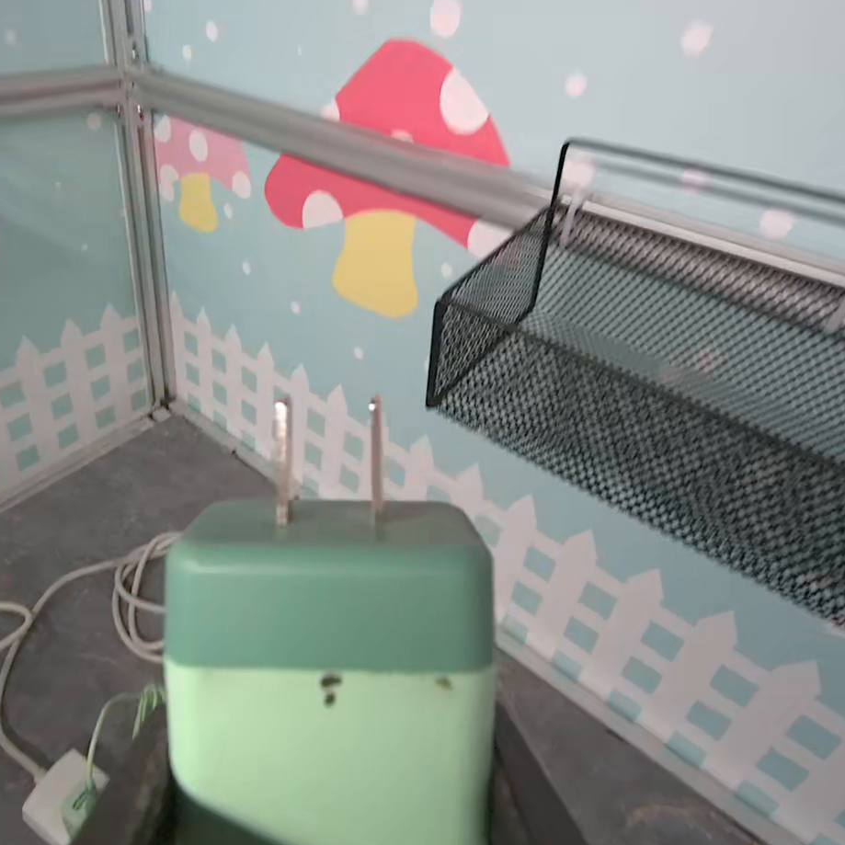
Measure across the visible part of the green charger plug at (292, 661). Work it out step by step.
True size: about 4.0 cm
Endpoints: (164, 660), (493, 664)
Size in pixels = sqrt((493 - 164)^2 + (664 - 660)^2) = 329 px
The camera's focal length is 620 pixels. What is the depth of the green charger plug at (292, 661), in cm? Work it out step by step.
Depth = focal length * true size / size in pixels = 620 * 4.0 / 329 = 7.5 cm
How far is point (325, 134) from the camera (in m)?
0.55
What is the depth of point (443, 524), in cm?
8.3
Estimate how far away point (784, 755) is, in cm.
52.4
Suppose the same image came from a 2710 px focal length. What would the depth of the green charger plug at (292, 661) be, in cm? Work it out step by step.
Depth = focal length * true size / size in pixels = 2710 * 4.0 / 329 = 32.9 cm
